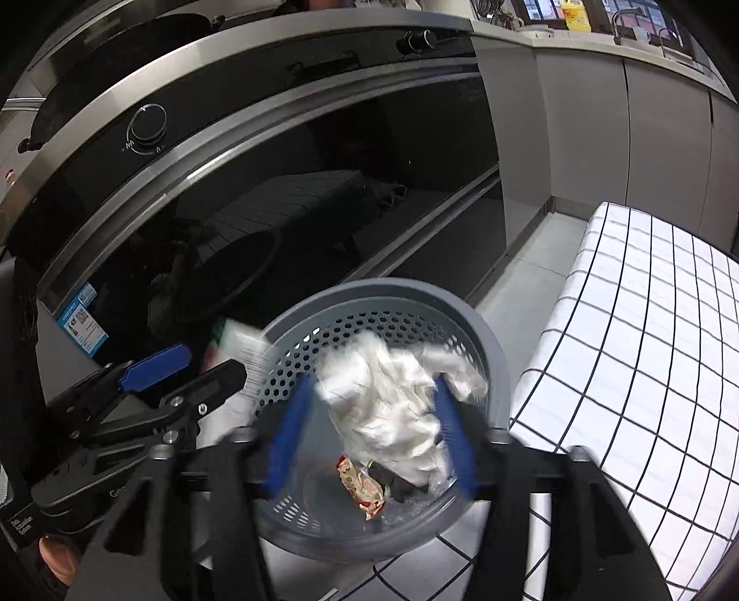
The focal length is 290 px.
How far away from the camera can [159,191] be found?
0.746 feet

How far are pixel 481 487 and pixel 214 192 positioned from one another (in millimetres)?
352

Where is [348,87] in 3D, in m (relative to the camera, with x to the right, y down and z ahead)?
(-0.032, -0.329, 0.311)

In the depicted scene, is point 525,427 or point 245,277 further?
point 245,277

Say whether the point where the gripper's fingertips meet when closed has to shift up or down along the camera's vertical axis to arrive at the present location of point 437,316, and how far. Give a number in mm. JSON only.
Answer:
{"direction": "up", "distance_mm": 35}

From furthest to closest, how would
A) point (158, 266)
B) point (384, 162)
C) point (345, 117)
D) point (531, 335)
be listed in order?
1. point (531, 335)
2. point (384, 162)
3. point (345, 117)
4. point (158, 266)

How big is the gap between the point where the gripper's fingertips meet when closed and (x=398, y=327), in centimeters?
20.0

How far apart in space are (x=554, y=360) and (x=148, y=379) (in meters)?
0.304

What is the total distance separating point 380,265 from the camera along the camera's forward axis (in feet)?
1.598

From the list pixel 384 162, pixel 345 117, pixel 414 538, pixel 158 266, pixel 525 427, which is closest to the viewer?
pixel 414 538

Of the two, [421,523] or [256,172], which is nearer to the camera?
[421,523]

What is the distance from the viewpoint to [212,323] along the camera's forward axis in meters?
0.333

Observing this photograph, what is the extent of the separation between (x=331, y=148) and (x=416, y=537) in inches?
16.80

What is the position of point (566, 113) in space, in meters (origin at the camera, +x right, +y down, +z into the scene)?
(0.727, -0.751, 0.657)

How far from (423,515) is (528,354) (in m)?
0.649

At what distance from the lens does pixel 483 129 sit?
53.1cm

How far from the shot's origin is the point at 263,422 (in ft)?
0.278

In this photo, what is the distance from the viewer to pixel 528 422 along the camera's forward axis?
16.8cm

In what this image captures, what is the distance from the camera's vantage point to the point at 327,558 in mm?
126

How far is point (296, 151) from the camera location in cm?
31.3

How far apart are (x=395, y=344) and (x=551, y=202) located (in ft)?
3.693

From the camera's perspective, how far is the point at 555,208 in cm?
99.8

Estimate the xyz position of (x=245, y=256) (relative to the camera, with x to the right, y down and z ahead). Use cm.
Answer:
(-16.0, -7.5, 33.0)

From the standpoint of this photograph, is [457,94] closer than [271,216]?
No

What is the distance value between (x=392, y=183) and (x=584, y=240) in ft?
1.012

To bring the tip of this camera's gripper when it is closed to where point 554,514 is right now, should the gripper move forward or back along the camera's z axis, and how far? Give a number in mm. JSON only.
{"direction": "back", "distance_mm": 74}

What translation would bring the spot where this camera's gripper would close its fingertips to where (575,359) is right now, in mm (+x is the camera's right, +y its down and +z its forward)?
(166, -1, 57)
